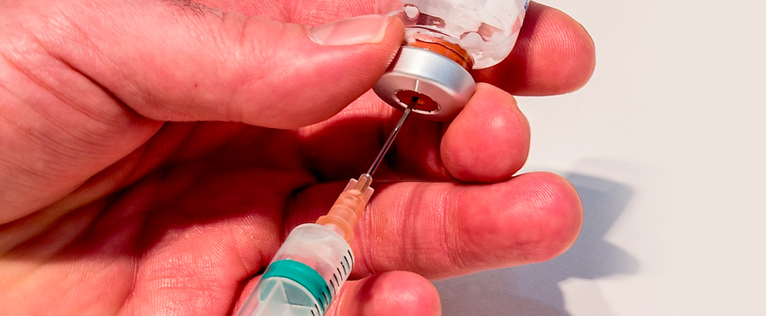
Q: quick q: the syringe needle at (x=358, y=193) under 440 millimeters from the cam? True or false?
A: True
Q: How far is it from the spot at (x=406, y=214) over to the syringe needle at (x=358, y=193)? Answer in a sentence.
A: The straight-line distance between the spot at (x=406, y=214) and the syringe needle at (x=358, y=193) is 36 millimeters.
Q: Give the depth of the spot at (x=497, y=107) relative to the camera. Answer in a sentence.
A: Seen from the camera, the spot at (x=497, y=107) lies at a depth of 223 millimeters.
